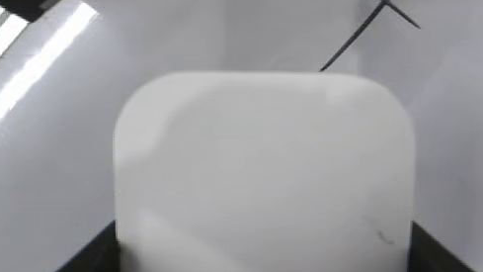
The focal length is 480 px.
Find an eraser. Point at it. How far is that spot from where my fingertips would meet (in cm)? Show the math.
Where the fingertips would meet: pixel (260, 248), depth: about 12.1 cm
Eraser: pixel (263, 204), depth: about 10.1 cm
Forward = object depth - fingertip depth = 10.1 - 12.1 = -2.0 cm
Right of the fingertips: about 0.1 cm
Down from the fingertips: about -1.4 cm
Distance = sqrt(forward^2 + right^2 + down^2) = sqrt((-2.0)^2 + 0.1^2 + (-1.4)^2) = 2.4 cm
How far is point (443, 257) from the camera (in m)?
0.095
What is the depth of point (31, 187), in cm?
26.4
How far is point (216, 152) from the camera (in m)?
0.100
